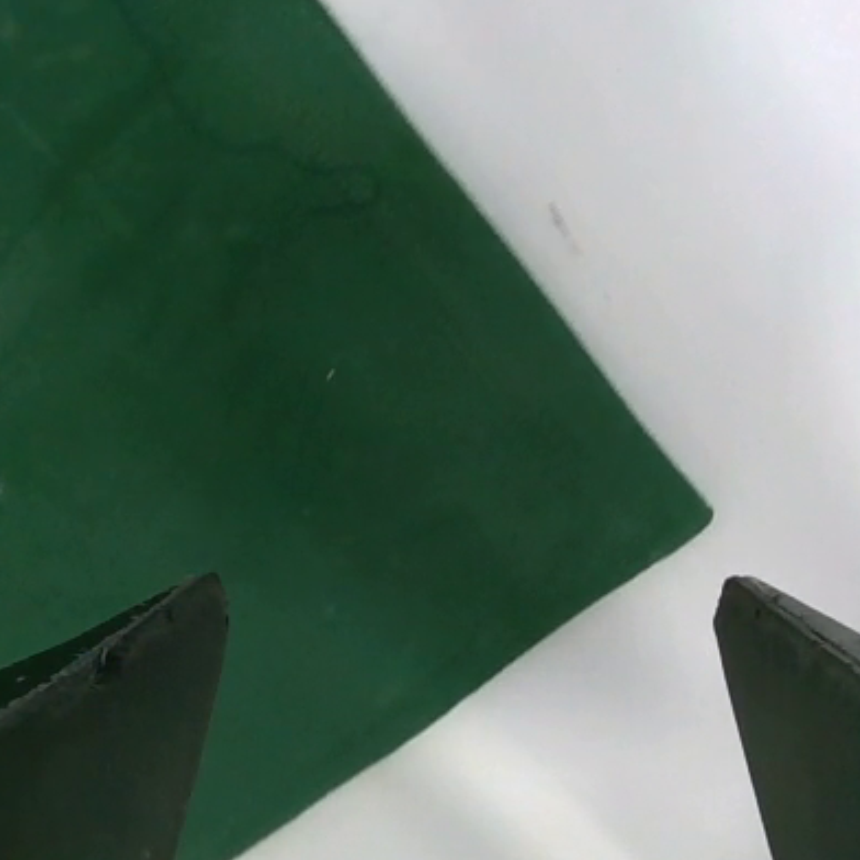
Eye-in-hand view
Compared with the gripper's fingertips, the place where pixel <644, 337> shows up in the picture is higher.
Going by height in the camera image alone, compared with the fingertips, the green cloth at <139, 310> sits higher.
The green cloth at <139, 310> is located 4.5 inches from the end effector's fingertips.
